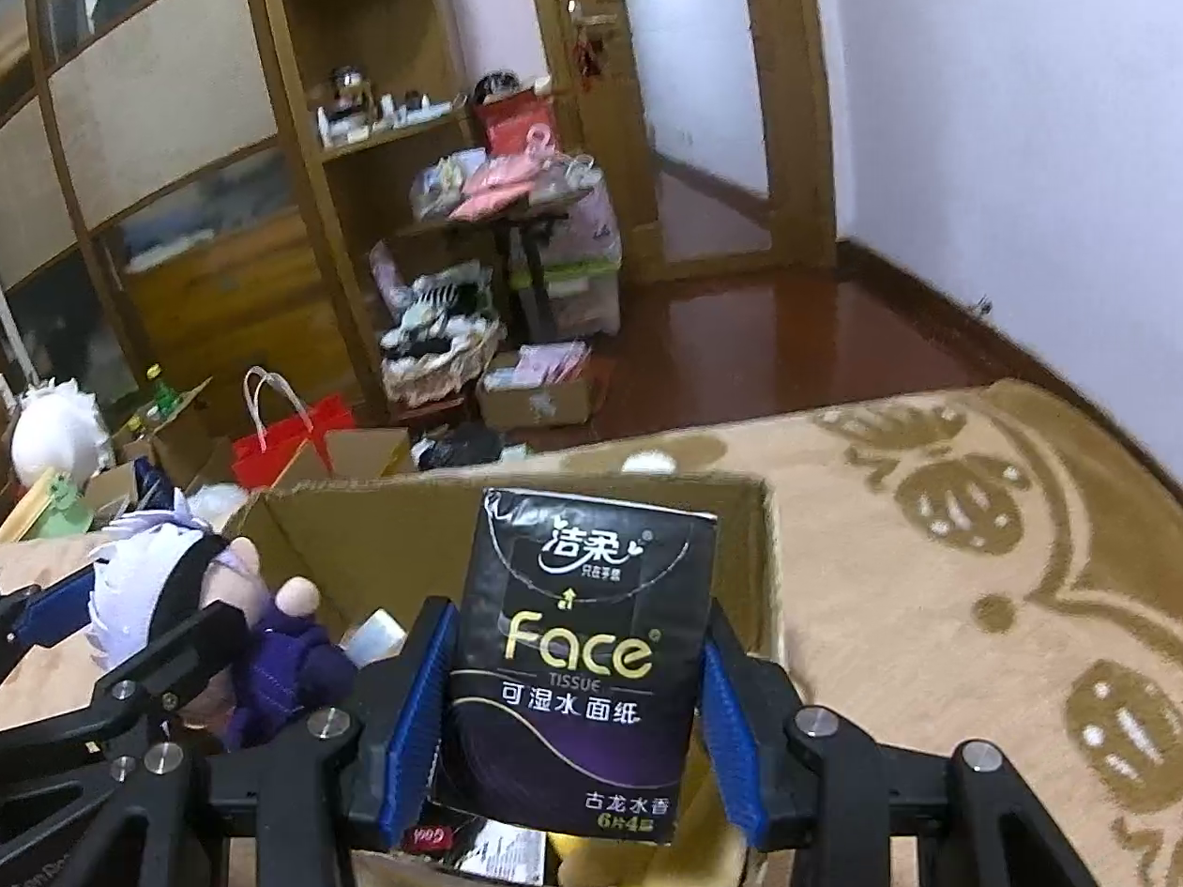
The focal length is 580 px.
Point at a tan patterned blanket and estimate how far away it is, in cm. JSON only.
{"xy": [988, 571], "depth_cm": 24.9}
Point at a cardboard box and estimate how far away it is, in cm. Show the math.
Pixel: (545, 405)
Endpoints: (480, 409), (592, 391)
Apparent size = sqrt((592 - 480)^2 + (409 - 391)^2) = 113 px
Real size: about 24.5 cm
Distance = focal length * real size / apparent size = 580 * 24.5 / 113 = 125.8 cm
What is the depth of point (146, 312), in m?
1.23
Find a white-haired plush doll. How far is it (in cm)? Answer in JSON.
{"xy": [164, 567], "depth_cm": 14.1}
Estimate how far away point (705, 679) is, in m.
0.10
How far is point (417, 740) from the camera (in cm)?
7.8
